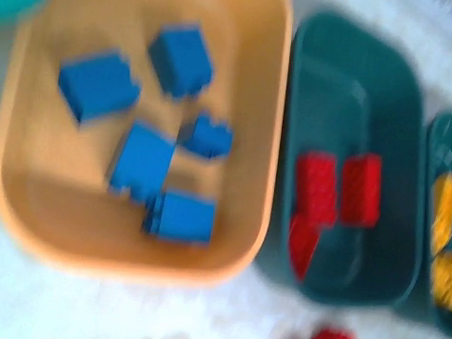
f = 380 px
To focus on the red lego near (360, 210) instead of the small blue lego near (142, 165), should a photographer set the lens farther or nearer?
farther
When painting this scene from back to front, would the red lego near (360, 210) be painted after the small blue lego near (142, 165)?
no
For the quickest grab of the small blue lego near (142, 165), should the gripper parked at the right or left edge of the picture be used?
left
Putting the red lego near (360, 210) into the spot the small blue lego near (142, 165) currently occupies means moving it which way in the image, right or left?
left
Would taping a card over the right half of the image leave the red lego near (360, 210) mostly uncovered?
no
